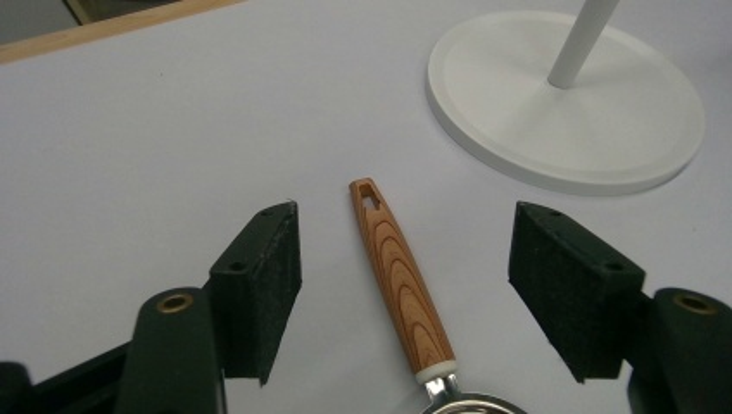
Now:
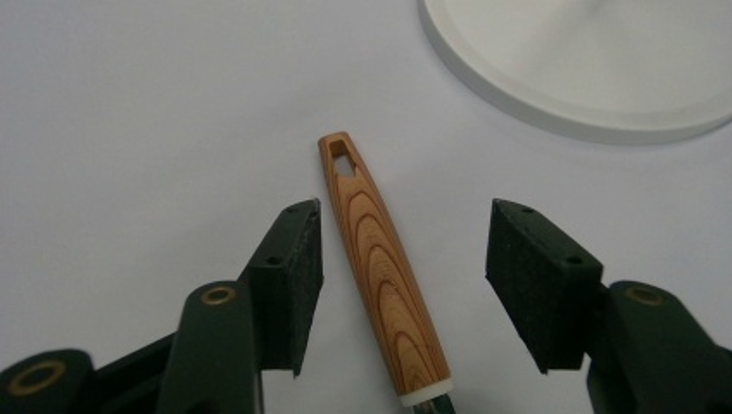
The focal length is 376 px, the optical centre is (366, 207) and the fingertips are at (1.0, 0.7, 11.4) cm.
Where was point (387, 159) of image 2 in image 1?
[403, 201]
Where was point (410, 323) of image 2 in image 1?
[423, 316]
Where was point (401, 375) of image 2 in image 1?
[417, 355]
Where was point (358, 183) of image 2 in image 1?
[381, 215]
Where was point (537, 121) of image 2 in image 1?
[522, 176]
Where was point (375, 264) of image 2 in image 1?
[395, 273]
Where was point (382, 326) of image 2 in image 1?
[401, 318]
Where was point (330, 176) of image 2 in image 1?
[359, 211]
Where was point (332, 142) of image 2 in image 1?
[361, 185]
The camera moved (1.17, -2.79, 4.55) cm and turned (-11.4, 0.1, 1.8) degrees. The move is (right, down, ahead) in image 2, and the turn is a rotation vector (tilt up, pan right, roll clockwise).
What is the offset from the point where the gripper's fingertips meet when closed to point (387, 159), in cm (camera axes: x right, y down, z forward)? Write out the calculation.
Match in image 1: (403, 201)
Lens distortion: small
Corrected for the turn = (403, 201) rotated by (11.4, -0.1, -1.8) degrees = (402, 124)
Shift in y = 124 - 159 = -35 px
Pixels from centre = 124 - 207 = -83 px
Depth = (focal length · move down - pixels from centre · move ahead) / shift = (376 · (-2.79) - (-83) · 4.55) / (-35) = (-1049.04 - (-377.65)) / (-35) = -671.39 / (-35) = 19.2 cm
Right of the camera = (x - centre x) · depth / focal length = (387 - 366) · 19.2 / 376 = 1.1 cm
Down from the camera = (y - centre y) · depth / focal length = (159 - 207) · 19.2 / 376 = -2.5 cm
Offset = (right, down, depth) - fingertips = (1.1, -2.5, 19.2) - (1.0, 0.7, 11.4) = (0.1, -3.2, 7.8) cm
Is that point where the fingertips would close? no
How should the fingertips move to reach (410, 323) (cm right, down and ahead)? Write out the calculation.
Match in image 1: (423, 316)
Lens distortion: small
Corrected for the turn = (423, 316) rotated by (11.4, -0.1, -1.8) degrees = (422, 237)
Shift in y = 237 - 323 = -86 px
Pixels from centre = 237 - 207 = 30 px
Depth = (focal length · move down - pixels from centre · move ahead) / shift = (376 · (-2.79) - 30 · 4.55) / (-86) = (-1049.04 - 136.5) / (-86) = -1185.54 / (-86) = 13.8 cm
Right of the camera = (x - centre x) · depth / focal length = (410 - 366) · 13.8 / 376 = 1.6 cm
Down from the camera = (y - centre y) · depth / focal length = (323 - 207) · 13.8 / 376 = 4.3 cm
Offset = (right, down, depth) - fingertips = (1.6, 4.3, 13.8) - (1.0, 0.7, 11.4) = (0.6, 3.6, 2.4) cm
Is that point where the fingertips would close? no
